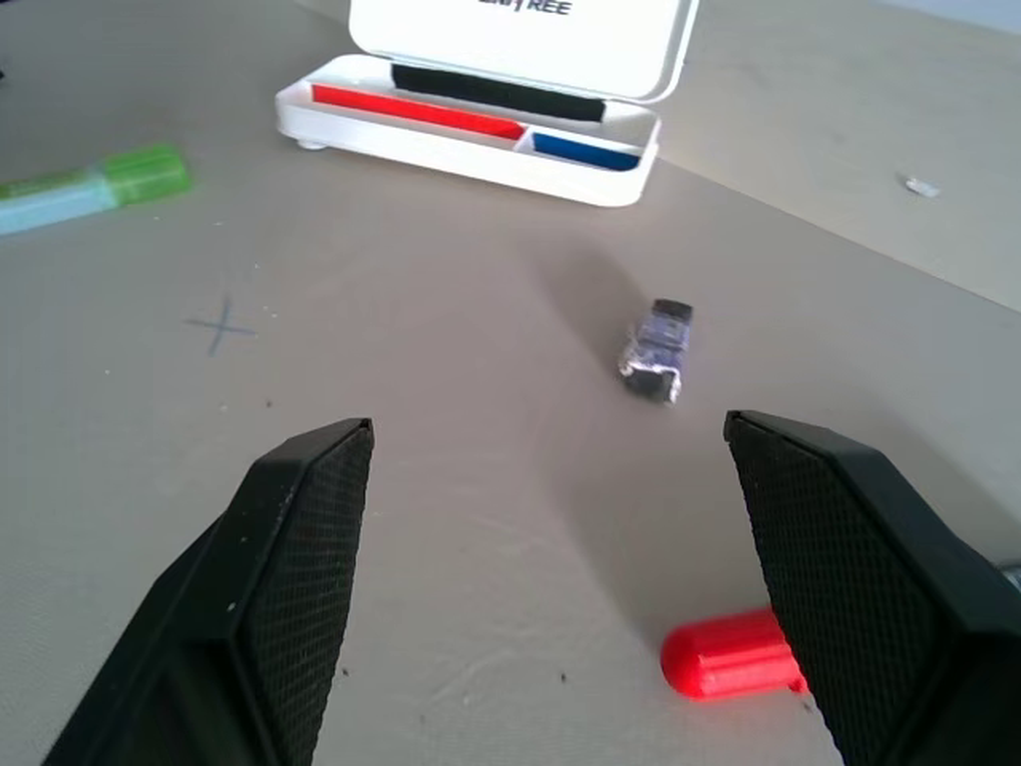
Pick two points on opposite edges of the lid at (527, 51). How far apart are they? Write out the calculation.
True size ≈ 18.0 cm
Endpoints: (367, 51), (683, 51)
Apparent size = 683 − 367 = 316 px
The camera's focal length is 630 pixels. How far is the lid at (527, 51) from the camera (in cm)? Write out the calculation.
Distance = focal length × true size / apparent size = 630 × 18.0 / 316 = 35.9 cm
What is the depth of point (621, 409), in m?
0.235
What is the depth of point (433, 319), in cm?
26.6
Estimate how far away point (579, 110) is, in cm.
36.0
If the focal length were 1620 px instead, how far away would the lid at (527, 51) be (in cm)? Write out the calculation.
Distance = focal length × true size / apparent size = 1620 × 18.0 / 316 = 92.3 cm
